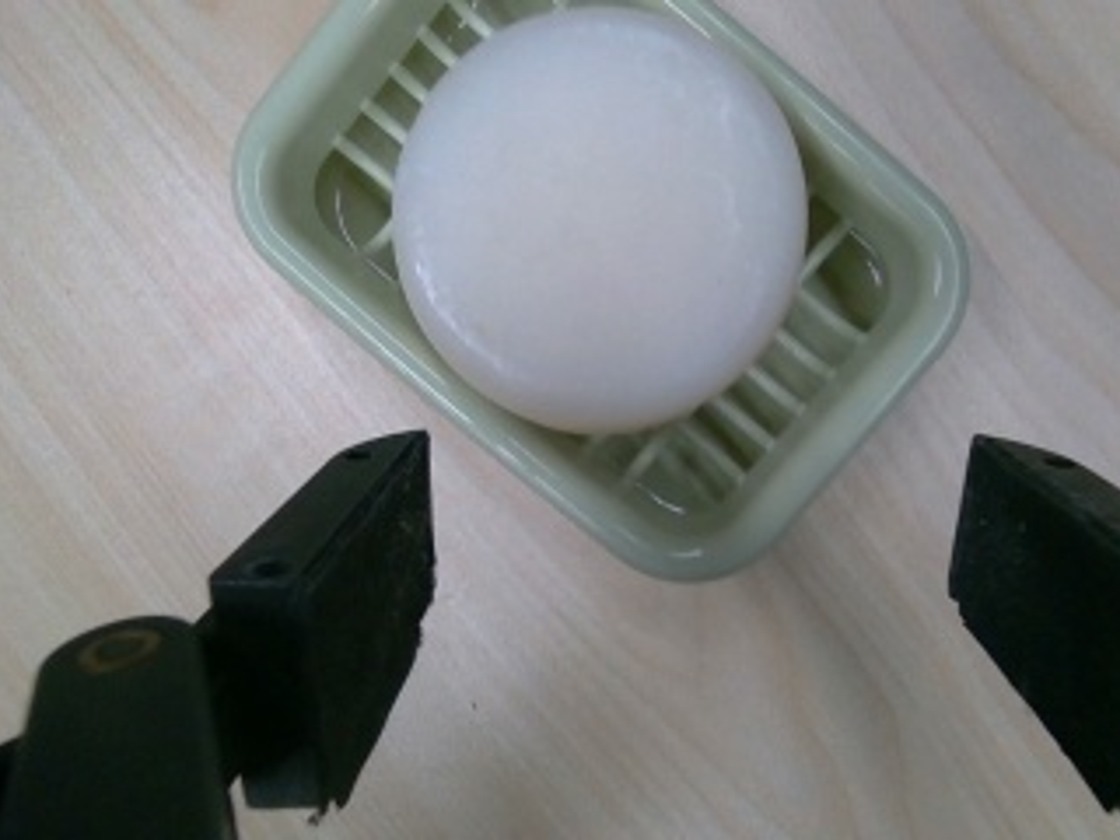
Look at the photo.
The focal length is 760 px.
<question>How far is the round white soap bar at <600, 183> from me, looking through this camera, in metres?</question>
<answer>0.109 metres.</answer>
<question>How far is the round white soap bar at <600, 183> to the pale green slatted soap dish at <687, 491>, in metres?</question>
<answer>I'd say 0.068 metres.</answer>
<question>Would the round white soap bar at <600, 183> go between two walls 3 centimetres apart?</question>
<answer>no</answer>
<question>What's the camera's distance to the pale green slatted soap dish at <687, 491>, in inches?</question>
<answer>Around 6.1 inches.</answer>
